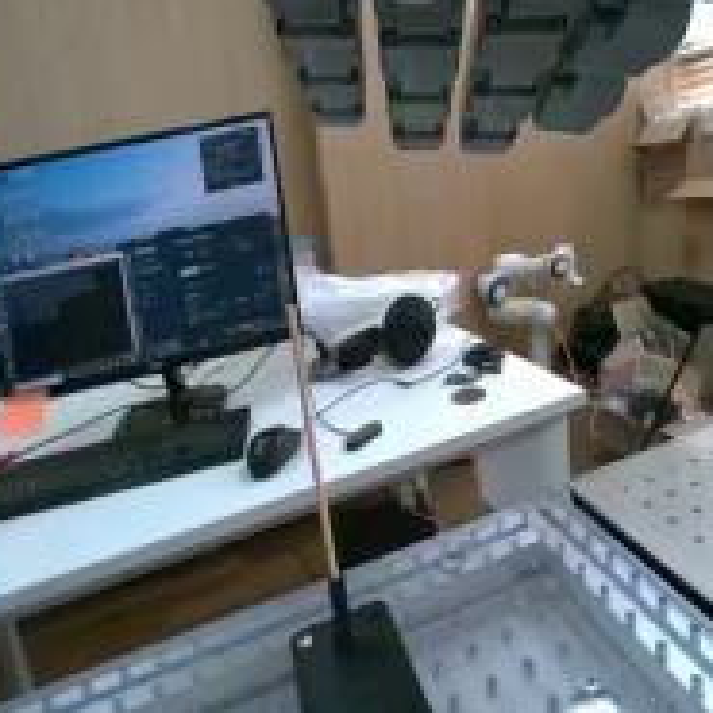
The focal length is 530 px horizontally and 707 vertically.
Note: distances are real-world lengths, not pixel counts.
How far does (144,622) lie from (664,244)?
9.992ft

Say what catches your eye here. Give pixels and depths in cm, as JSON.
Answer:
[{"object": "monitor", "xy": [136, 256], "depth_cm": 99.7}]

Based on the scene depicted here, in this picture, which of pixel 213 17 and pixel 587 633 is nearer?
pixel 587 633

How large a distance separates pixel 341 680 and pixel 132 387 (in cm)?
107.6

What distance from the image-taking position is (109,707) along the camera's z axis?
35.9cm

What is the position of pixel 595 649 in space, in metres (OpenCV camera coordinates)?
(0.146, 0.135, 0.314)

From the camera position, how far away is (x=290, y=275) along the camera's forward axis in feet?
3.347

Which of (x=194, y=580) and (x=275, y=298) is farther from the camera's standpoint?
(x=194, y=580)

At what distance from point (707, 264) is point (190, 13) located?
111.02 inches

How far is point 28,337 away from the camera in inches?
38.88

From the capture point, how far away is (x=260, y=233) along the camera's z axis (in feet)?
3.318

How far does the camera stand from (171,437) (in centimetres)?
91.8

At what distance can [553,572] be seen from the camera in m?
0.380

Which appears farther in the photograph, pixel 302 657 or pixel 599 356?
pixel 599 356

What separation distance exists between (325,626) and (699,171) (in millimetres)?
3189

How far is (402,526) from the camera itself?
1.131m

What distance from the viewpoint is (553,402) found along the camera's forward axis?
788 mm

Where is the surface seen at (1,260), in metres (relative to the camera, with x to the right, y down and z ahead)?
(-0.639, -0.131, 0.979)
